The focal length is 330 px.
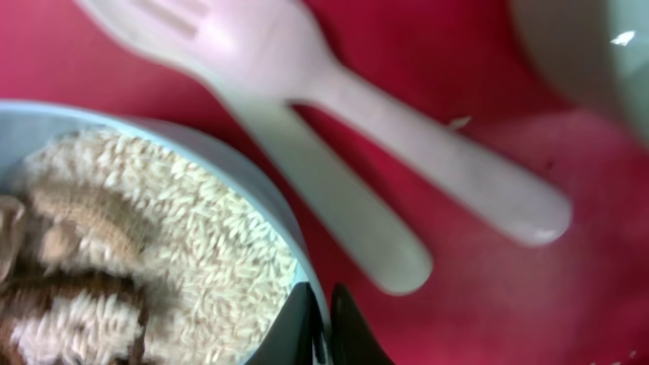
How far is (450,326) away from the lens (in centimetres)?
14.0

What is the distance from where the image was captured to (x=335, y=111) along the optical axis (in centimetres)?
9.6

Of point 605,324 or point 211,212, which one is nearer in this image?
point 211,212

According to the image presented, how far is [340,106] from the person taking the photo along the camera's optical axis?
0.094m

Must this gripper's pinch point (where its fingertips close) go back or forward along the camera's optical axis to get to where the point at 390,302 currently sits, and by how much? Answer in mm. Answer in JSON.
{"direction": "forward", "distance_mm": 37}

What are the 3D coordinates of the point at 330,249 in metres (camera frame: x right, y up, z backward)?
(0.002, -0.024, -0.118)

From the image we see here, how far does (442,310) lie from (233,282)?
0.283 feet

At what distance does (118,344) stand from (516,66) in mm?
147

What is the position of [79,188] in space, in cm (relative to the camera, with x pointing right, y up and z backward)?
(-7.2, -0.1, -9.5)

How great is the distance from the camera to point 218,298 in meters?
0.109

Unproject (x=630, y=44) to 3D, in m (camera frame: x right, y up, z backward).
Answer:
(0.091, 0.042, -0.097)

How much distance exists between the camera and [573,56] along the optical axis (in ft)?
0.322

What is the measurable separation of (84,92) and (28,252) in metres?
0.051

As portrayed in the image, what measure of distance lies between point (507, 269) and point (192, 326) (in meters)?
0.120

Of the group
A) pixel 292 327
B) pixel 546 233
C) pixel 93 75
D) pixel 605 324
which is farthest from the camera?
pixel 605 324

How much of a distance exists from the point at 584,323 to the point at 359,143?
13.6 centimetres

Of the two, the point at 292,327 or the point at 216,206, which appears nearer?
the point at 292,327

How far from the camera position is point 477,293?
134mm

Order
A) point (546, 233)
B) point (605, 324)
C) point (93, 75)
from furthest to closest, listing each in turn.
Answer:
1. point (605, 324)
2. point (546, 233)
3. point (93, 75)

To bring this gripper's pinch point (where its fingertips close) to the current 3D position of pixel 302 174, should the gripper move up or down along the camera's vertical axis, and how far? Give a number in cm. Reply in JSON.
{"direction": "up", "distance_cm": 3.6}

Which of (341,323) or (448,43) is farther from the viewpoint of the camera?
(448,43)

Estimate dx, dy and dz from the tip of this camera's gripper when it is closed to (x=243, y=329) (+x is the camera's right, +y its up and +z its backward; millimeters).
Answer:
(-27, -16, -16)

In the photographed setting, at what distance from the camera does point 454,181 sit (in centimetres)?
10.7

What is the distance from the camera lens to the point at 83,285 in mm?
99

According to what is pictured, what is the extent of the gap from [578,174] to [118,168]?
0.495ft

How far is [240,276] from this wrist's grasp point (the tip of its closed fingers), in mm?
29

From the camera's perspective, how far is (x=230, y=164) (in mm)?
96
